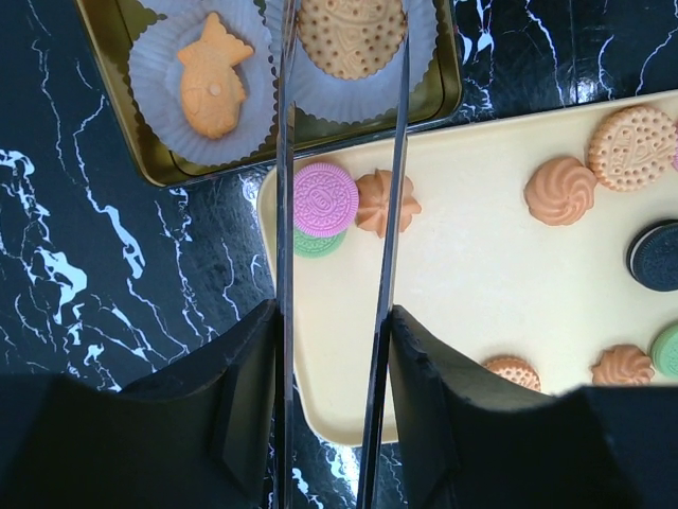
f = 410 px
> Which side of the orange round cookie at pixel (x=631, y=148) do I put my fingers on to slide it farther from the gripper, right or left, in the camera view?
left
> Of the left or right border of the picture, which does the orange round cookie sit away from?
left
